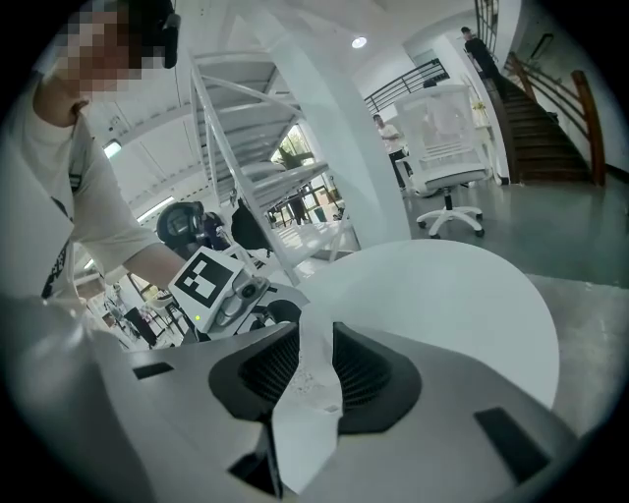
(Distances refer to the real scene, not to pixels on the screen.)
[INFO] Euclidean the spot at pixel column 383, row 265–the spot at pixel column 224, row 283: 326 mm
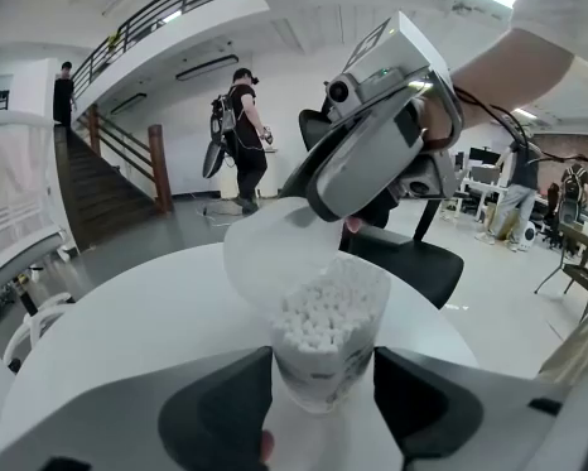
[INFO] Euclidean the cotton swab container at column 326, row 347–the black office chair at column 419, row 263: 763 mm
